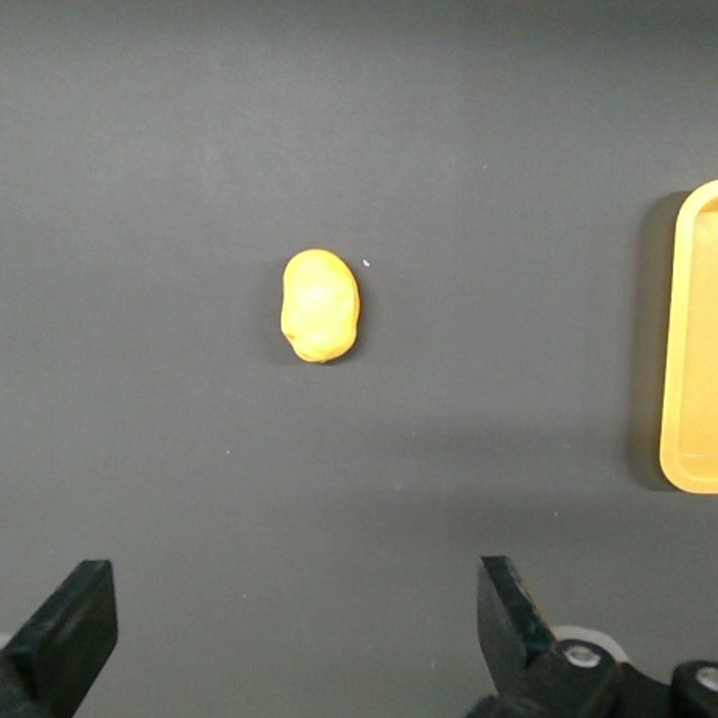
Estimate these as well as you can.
pointing line of jaws within 3 centimeters of the potato
(yes/no) Answer: No.
From the fingertips, how far forward (along the gripper axis) is the potato? Answer: Approx. 34.8 centimeters.
